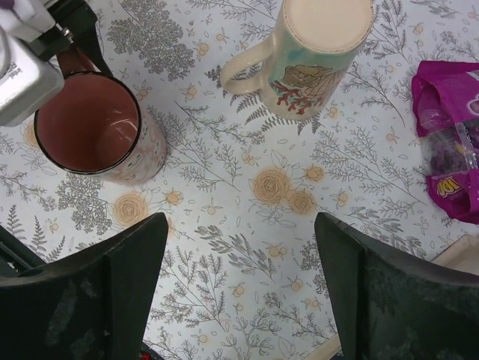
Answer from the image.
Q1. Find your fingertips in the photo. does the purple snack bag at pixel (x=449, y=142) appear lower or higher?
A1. higher

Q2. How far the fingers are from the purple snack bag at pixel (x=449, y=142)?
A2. 28.2 centimeters

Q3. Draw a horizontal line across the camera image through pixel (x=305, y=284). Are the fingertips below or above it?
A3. above

